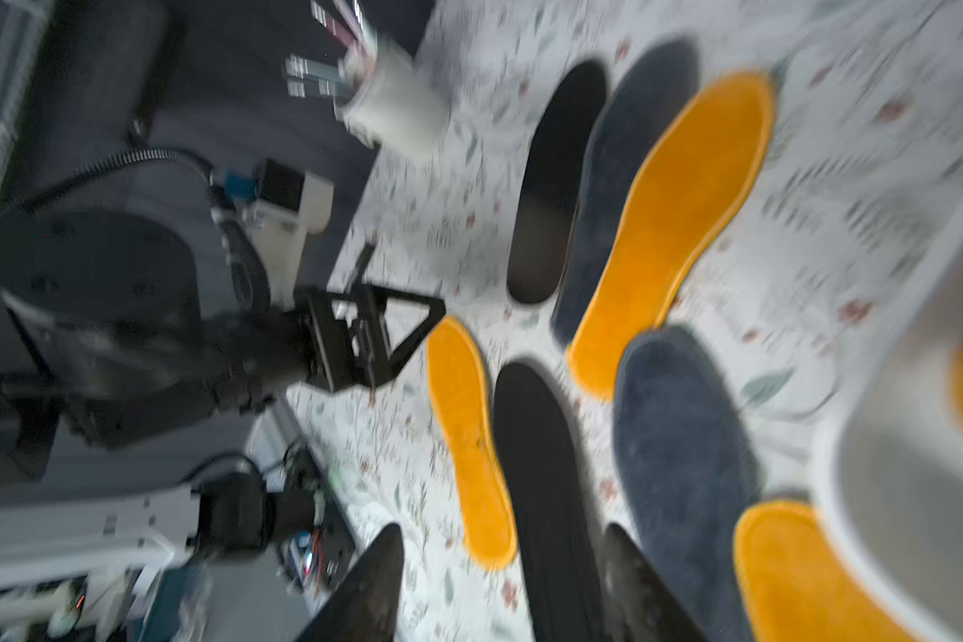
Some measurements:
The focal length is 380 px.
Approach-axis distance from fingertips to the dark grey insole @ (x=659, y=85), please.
29.5 centimeters in the pointing direction.

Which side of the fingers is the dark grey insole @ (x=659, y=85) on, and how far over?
Something like 12.2 centimeters right.

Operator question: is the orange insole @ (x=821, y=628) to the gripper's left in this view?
no

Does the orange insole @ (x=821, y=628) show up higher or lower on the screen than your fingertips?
The orange insole @ (x=821, y=628) is lower in the image.

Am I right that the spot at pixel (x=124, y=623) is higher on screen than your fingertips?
No.

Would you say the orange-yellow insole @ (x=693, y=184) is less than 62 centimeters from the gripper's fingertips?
yes

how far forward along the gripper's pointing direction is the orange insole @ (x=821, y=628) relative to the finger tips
Around 4.5 centimeters to go.

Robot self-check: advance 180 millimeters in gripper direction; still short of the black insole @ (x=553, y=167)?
yes

